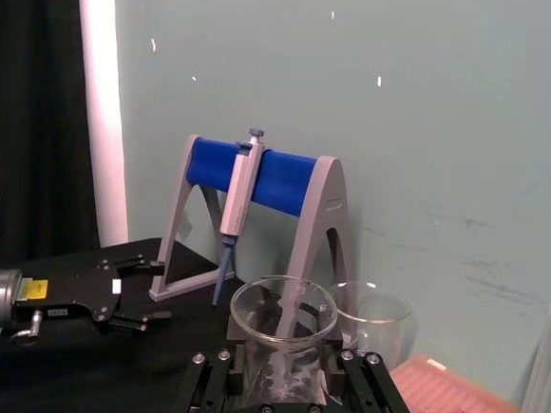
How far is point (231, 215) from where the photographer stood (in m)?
0.474

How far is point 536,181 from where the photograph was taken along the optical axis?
34.6 centimetres

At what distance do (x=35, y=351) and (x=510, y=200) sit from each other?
58.5 centimetres

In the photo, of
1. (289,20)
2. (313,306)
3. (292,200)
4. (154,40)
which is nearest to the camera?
(313,306)

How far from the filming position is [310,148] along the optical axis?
0.548 meters

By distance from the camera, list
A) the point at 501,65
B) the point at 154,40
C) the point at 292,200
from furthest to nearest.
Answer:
the point at 154,40 > the point at 292,200 > the point at 501,65

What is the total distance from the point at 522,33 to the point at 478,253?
0.693 ft

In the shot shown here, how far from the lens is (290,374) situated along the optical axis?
0.464 ft

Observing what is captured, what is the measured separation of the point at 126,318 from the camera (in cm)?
38.1

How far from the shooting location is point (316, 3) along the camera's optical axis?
0.504 meters

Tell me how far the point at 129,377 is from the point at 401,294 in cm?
34.7

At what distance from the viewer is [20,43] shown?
865mm

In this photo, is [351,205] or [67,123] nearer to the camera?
[351,205]

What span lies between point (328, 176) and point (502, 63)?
0.193m

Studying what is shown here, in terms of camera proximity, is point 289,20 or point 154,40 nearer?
point 289,20

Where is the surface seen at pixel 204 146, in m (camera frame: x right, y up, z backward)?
(-0.110, 0.093, -0.578)

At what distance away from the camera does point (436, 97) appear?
1.321 feet

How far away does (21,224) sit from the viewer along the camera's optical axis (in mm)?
931

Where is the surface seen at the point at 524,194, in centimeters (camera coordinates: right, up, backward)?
(23.4, 1.2, -35.5)

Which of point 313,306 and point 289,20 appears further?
point 289,20

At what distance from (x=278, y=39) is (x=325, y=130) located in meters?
0.166

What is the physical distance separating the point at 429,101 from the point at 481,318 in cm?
24.0

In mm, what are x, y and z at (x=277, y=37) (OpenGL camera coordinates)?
(3, 256, -565)
